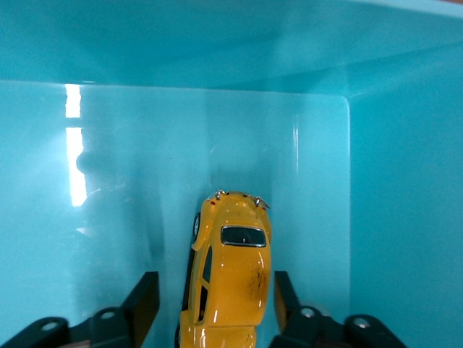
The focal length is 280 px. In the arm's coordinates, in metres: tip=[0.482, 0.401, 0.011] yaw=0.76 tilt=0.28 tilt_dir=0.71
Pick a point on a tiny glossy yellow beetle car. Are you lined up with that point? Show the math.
Tiny glossy yellow beetle car: at (230, 279)
Going straight down, the gripper lands at: (216, 283)
Error right in the image ≈ 0.003 m
Error up in the image ≈ 0.012 m
Image right, in the arm's axes = (cos(yaw), sin(yaw)) = (cos(0.76), sin(0.76)) = (0.725, 0.689)
Image up, in the arm's axes = (-sin(yaw), cos(yaw)) = (-0.689, 0.725)
Move = error right · image right + error up · image up = 0.003 · (0.725, 0.689) + 0.012 · (-0.689, 0.725) = (-0.006, 0.011) m
New position = tip + move = (0.482, 0.401) + (-0.006, 0.011) = (0.476, 0.412) m
Distance to move = √((-0.006)² + 0.011²) = 0.013 m
Lined up (within 0.02 m)? 0.013 < 0.02, so yes
